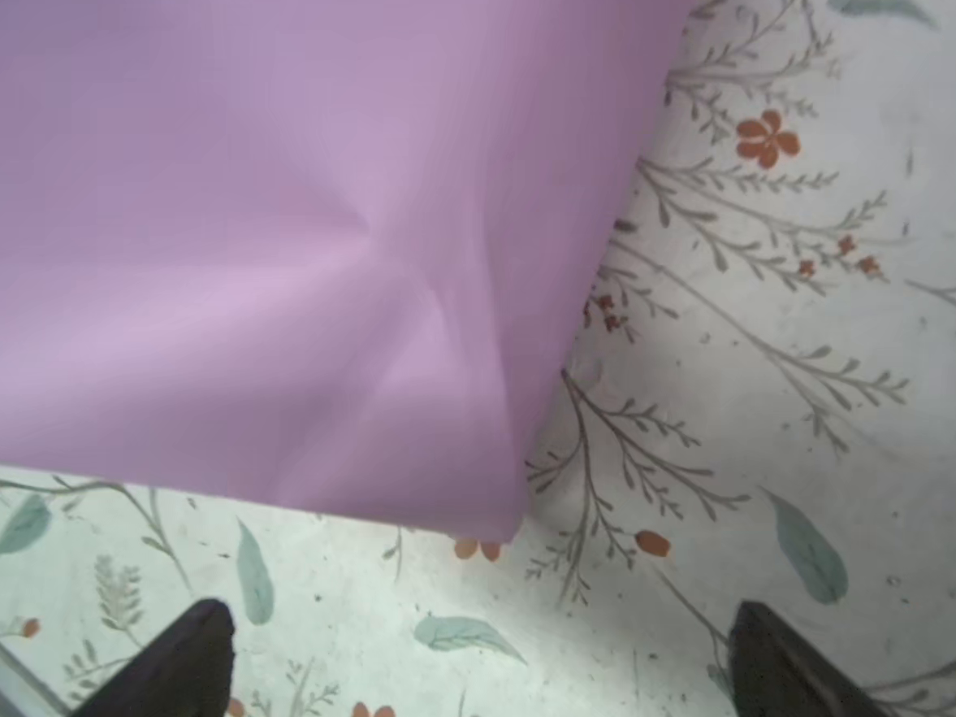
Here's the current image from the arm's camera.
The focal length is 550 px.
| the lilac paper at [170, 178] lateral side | left |
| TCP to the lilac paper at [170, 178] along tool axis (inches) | 0.6 |
